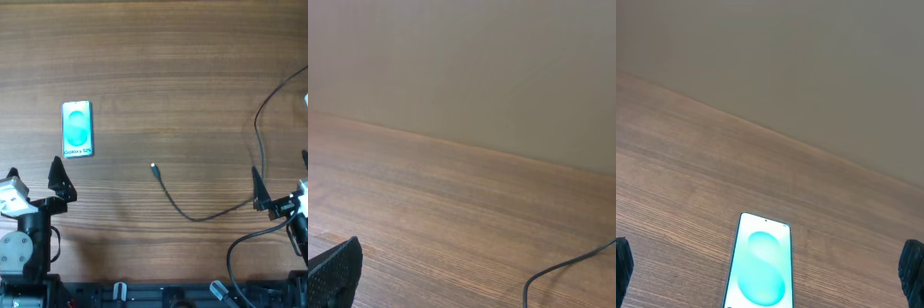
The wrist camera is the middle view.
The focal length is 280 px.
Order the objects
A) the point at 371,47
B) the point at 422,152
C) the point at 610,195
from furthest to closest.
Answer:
the point at 371,47
the point at 422,152
the point at 610,195

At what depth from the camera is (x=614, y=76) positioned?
49.9cm

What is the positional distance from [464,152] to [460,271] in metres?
0.334

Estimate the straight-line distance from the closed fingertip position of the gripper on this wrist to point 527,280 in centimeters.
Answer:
25.6

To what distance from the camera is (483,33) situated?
1.871 ft

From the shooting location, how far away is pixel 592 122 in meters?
0.548

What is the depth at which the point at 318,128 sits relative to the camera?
71.5cm

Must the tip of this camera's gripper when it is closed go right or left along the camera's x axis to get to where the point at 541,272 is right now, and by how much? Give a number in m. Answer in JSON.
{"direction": "right", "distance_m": 0.085}

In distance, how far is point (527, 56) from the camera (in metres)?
0.551

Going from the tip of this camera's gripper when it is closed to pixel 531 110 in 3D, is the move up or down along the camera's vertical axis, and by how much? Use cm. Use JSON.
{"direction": "up", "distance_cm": 12.8}

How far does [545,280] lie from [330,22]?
73.6 cm

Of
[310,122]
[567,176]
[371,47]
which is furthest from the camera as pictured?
[310,122]

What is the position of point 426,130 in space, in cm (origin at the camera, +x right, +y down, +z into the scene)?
(-8.7, -5.9, 71.8)

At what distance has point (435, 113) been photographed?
687mm

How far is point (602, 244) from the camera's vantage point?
0.369 meters

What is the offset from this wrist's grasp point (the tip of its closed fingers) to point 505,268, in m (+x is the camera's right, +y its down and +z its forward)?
(0.042, 0.103, 0.237)

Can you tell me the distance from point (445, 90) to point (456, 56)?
3.19 inches

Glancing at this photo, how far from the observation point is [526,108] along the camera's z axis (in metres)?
0.592

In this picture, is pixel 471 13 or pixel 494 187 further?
pixel 471 13

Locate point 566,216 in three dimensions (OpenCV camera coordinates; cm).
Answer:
(16.6, 9.9, 42.7)

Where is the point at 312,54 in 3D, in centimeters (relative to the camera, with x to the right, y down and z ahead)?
(-38.4, -25.7, 76.8)

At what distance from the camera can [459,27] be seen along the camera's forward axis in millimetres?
585

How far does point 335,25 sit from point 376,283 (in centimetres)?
63.3

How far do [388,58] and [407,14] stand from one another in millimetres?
112

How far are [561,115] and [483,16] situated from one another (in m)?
0.258

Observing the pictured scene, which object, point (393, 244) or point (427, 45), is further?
point (427, 45)

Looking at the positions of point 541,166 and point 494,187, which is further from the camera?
point 541,166
